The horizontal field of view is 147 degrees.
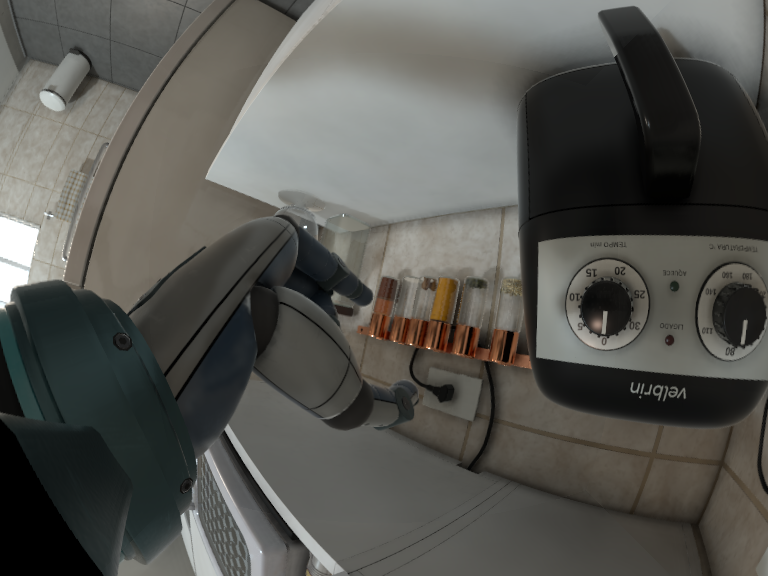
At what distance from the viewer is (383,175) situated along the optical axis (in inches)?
22.02

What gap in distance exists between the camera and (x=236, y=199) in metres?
0.853

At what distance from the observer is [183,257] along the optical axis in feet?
2.458

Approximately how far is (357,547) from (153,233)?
2.931 feet

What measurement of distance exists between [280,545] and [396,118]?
1.860 feet

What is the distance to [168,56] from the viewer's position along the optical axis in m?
0.601

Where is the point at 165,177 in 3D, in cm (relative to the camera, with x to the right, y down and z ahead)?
(-65.3, -33.0, 68.6)

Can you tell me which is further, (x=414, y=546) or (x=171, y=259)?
(x=171, y=259)

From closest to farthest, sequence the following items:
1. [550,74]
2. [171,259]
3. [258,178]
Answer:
[550,74]
[258,178]
[171,259]

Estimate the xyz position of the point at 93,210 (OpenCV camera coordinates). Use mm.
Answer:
(-819, -218, 539)

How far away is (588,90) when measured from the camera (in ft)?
0.593

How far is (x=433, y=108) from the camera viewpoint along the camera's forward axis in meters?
0.344

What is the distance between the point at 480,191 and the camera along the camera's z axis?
53.7cm

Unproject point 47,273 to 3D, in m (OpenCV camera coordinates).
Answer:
(-2.148, -0.093, 1.027)

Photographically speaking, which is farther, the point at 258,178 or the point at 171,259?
the point at 171,259

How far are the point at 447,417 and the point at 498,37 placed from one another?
2.011 ft

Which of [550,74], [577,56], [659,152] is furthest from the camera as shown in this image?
[550,74]

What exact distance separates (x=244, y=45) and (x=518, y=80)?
3.585 ft

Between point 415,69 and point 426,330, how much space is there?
462 millimetres

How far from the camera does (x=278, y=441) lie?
44.2 cm

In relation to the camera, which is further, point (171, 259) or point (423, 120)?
point (171, 259)

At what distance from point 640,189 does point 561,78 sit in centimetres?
14.7

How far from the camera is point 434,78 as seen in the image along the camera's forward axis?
0.951ft
